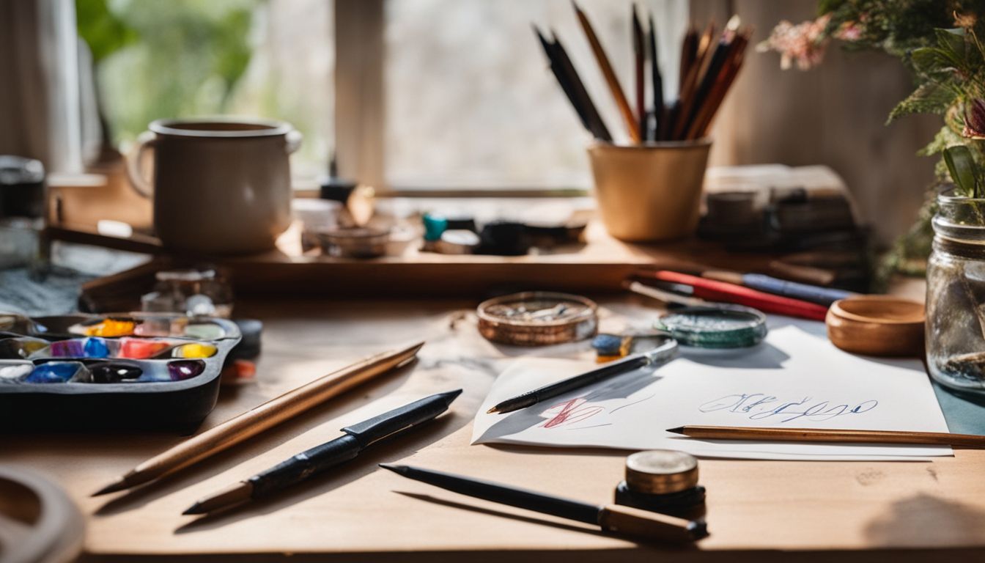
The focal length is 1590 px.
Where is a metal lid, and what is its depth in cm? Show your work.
Location: (537, 319)
Opposite edges: (478, 319), (597, 317)
Span in the image = sqrt((597 - 478)**2 + (319 - 317)**2) = 119 px
True span ~ 6.8 cm
Distance from the camera = focal length * true span / span in the image = 1590 * 6.8 / 119 = 90.9 cm
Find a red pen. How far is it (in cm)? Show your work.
Location: (741, 296)
Opposite edges: (638, 272), (825, 316)
Span in the image = sqrt((825 - 638)**2 + (316 - 272)**2) = 192 px
True span ~ 11.4 cm
Distance from the camera = focal length * true span / span in the image = 1590 * 11.4 / 192 = 94.4 cm
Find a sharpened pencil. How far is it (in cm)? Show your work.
Location: (261, 419)
Opposite edges: (96, 493), (421, 342)
Span in the image = sqrt((421 - 96)**2 + (493 - 342)**2) = 358 px
True span ~ 17.0 cm
Distance from the camera = focal length * true span / span in the image = 1590 * 17.0 / 358 = 75.5 cm
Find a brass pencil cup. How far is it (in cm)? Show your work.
Location: (649, 188)
Opposite edges: (595, 195), (703, 180)
Span in the image = sqrt((703 - 595)**2 + (195 - 180)**2) = 109 px
True span ~ 7.3 cm
Distance from the camera = focal length * true span / span in the image = 1590 * 7.3 / 109 = 106.5 cm
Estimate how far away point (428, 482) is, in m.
0.71
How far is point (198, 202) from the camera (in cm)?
100.2
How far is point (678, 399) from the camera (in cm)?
79.7
